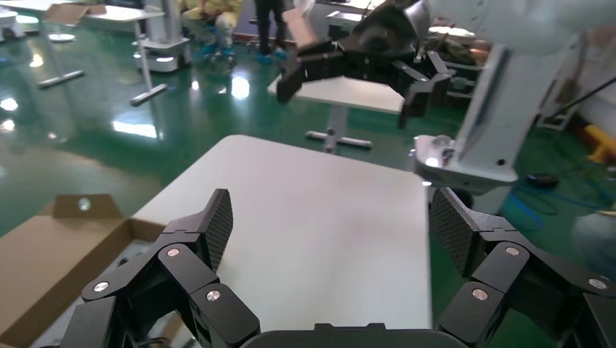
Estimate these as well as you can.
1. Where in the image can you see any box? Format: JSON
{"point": [43, 253]}
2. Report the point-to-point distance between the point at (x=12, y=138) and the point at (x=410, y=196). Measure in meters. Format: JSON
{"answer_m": 3.1}
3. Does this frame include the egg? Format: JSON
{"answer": false}
